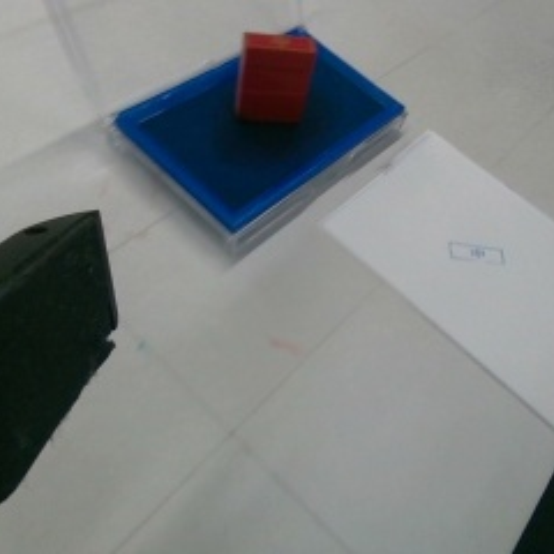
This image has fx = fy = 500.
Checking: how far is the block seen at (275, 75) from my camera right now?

The camera is 23.0 centimetres from the block seen at (275, 75).

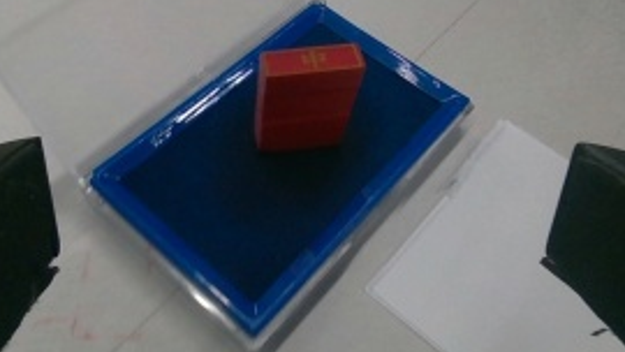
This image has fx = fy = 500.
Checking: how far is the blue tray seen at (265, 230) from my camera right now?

The camera is 17.5 centimetres from the blue tray seen at (265, 230).

